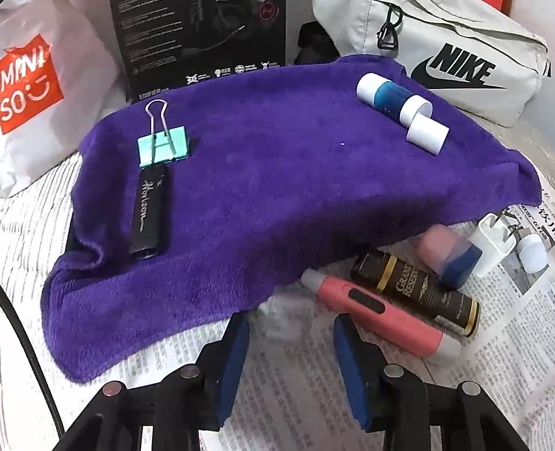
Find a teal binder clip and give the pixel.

(163, 149)

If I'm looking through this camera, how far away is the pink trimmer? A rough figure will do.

Around 109 millimeters

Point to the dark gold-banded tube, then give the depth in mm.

(418, 290), 120 millimeters

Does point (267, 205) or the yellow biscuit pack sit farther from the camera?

This image doesn't seem to have a yellow biscuit pack in it.

